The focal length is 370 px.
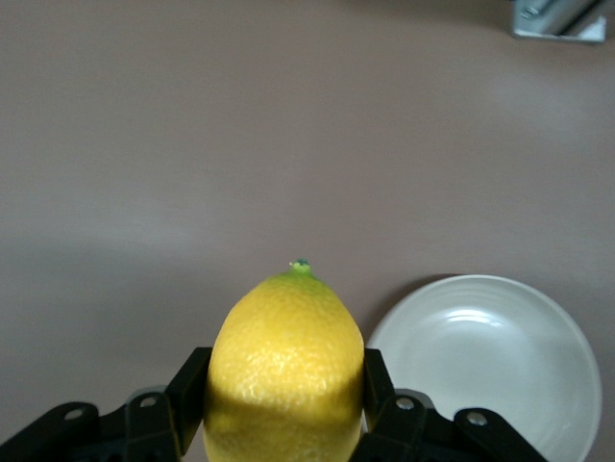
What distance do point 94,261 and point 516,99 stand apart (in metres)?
0.432

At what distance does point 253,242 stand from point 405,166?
16.0cm

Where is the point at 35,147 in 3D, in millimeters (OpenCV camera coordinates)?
(-273, -86, 365)

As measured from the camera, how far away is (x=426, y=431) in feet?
0.333

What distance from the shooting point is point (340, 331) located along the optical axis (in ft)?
0.429

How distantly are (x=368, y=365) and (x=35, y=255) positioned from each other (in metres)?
0.363

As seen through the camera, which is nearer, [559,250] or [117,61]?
[559,250]

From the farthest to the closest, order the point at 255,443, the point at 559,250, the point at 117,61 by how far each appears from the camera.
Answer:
the point at 117,61, the point at 559,250, the point at 255,443

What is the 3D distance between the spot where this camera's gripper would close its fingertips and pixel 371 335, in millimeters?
194

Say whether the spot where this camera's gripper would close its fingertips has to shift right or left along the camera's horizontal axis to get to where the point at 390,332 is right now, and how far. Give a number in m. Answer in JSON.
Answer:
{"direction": "right", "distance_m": 0.081}

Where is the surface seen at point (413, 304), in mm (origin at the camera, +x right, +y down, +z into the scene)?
(91, 61, 328)

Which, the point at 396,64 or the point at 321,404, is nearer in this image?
the point at 321,404

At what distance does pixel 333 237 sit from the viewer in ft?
1.150

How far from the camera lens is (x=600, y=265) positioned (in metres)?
0.339

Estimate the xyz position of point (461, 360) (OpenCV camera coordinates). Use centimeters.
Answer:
(13.6, 11.2, 33.3)

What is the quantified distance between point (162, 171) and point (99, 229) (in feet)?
0.273

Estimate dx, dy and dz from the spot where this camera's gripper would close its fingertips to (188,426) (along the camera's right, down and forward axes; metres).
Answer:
(-0.032, 0.005, -0.035)

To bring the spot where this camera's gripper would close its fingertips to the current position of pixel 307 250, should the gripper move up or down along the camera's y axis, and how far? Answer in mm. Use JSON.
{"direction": "up", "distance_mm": 48}

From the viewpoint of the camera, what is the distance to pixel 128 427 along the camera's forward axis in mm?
98

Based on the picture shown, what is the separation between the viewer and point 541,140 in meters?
0.348

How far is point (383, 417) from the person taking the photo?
0.105 metres

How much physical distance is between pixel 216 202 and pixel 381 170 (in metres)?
0.159

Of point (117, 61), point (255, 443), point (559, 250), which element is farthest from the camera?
point (117, 61)

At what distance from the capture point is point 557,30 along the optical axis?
1.123 ft

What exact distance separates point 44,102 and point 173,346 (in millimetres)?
274

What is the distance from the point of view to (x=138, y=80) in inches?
14.39

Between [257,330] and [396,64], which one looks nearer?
[257,330]
